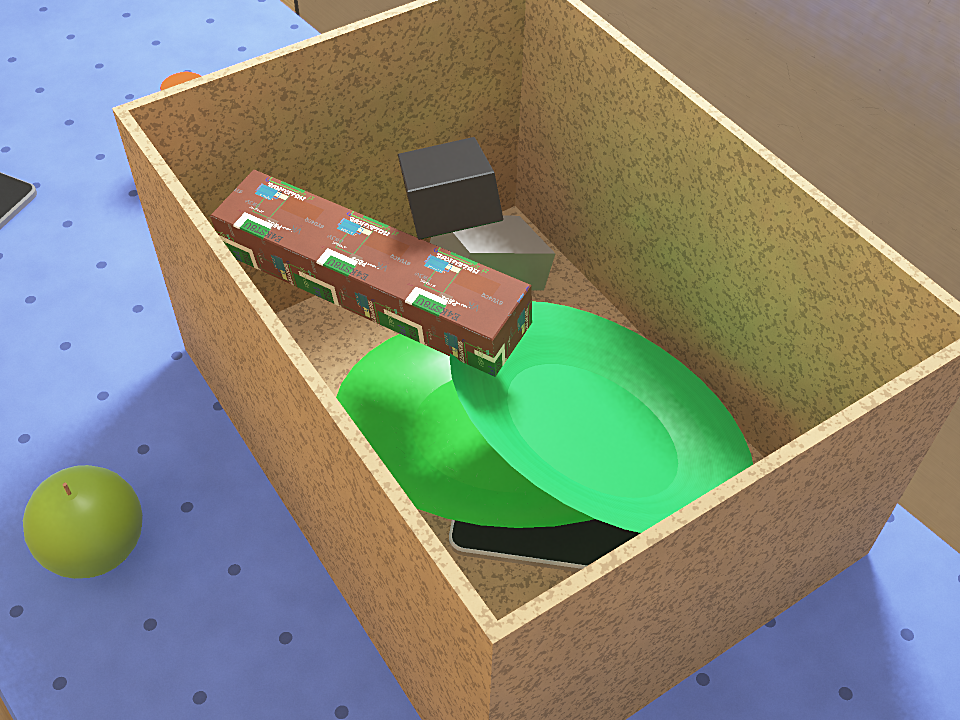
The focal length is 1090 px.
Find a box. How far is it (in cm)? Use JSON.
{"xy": [450, 188], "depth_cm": 62.8}
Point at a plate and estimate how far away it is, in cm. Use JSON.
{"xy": [603, 419], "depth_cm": 67.0}
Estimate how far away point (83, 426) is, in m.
0.764
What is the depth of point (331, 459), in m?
0.539
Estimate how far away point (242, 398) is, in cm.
68.7
